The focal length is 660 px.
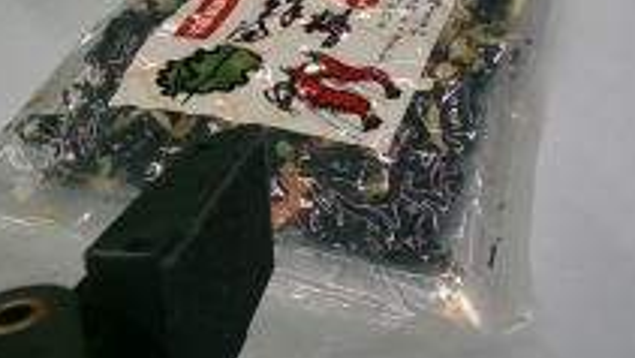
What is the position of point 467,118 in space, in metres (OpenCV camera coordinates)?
(0.045, -0.018, 0.192)

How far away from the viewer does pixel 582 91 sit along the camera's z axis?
0.213 meters

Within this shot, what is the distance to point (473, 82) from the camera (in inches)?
7.89

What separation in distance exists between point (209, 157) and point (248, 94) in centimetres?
12.2

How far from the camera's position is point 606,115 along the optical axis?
204 mm

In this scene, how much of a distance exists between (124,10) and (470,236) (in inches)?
6.46

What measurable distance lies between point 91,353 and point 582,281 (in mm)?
133

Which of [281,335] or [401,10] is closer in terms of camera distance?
[281,335]

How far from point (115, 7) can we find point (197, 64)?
86 millimetres

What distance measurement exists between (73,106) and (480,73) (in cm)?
13.4

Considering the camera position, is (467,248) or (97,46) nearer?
(467,248)

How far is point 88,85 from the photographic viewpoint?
23.3 cm

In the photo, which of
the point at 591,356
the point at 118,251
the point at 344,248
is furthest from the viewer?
the point at 344,248

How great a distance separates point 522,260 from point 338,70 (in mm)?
84

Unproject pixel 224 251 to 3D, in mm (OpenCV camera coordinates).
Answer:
(-11, 9, 83)

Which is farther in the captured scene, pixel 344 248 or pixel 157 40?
pixel 157 40

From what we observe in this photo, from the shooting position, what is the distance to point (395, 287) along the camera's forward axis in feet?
0.554

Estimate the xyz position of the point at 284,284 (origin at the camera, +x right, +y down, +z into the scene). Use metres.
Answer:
(-0.008, 0.027, 0.179)

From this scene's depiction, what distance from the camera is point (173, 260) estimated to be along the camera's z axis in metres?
0.070

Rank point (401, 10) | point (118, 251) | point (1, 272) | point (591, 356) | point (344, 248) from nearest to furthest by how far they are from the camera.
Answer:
point (118, 251) → point (591, 356) → point (344, 248) → point (1, 272) → point (401, 10)

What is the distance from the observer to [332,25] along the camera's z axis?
228 mm

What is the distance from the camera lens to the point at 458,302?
166mm

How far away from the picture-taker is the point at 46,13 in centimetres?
29.6
